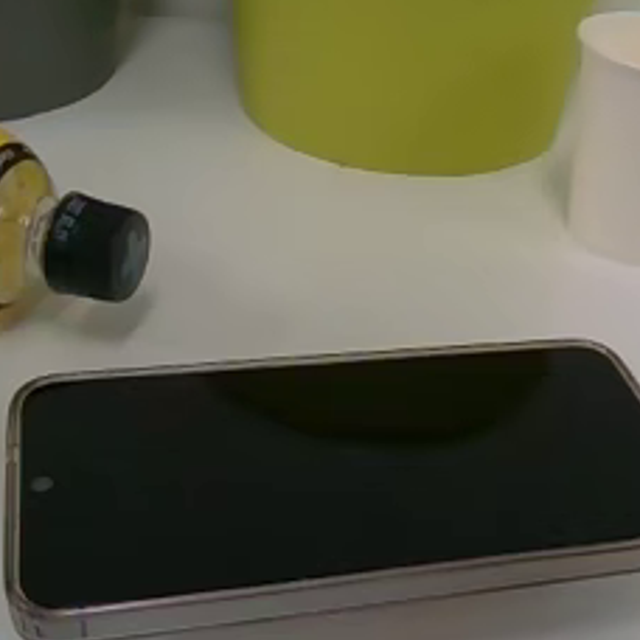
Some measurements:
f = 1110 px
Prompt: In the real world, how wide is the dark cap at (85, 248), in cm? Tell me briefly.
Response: The dark cap at (85, 248) is approximately 3.3 cm in width.

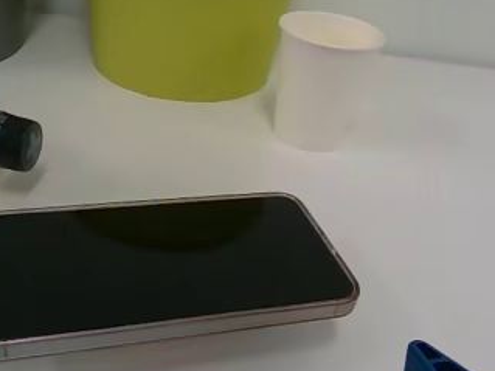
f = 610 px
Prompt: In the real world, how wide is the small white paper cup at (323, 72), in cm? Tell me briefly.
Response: The small white paper cup at (323, 72) is approximately 5.9 cm in width.

